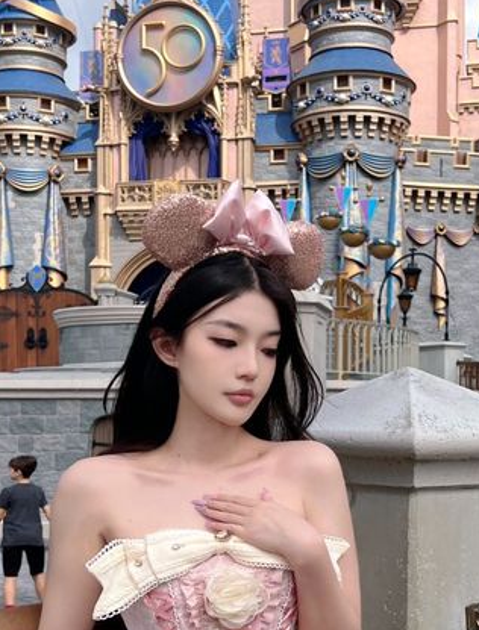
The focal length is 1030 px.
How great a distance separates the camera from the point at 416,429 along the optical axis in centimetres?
196

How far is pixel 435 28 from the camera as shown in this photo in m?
40.8

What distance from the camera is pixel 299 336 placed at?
78.9 inches

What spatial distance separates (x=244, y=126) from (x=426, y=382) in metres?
32.8

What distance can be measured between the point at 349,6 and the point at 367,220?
22.6 feet

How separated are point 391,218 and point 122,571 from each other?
31.0m

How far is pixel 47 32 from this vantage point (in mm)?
34886

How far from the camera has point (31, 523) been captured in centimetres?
865

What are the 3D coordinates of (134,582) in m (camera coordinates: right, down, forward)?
(-0.17, 0.44, 1.64)

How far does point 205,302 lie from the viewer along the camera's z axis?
1.80m

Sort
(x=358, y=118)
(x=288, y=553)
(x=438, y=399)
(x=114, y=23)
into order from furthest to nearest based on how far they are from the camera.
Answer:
(x=114, y=23), (x=358, y=118), (x=438, y=399), (x=288, y=553)

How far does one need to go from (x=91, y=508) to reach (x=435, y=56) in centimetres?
4092

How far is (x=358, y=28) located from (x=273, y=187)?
18.0 ft

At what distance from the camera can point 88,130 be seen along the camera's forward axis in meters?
36.3

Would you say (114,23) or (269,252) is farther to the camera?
(114,23)

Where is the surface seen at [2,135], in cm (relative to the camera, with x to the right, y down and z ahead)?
(-760, -571, 3370)

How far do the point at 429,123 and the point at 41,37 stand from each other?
15.3 meters

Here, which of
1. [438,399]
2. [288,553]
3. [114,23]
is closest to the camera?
[288,553]

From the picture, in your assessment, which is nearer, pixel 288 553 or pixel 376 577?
pixel 288 553

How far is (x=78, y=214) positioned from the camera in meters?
34.9

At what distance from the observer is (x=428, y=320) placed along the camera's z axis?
33484mm

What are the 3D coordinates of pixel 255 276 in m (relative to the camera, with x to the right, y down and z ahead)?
(0.03, -0.07, 1.83)

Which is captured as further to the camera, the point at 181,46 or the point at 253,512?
the point at 181,46
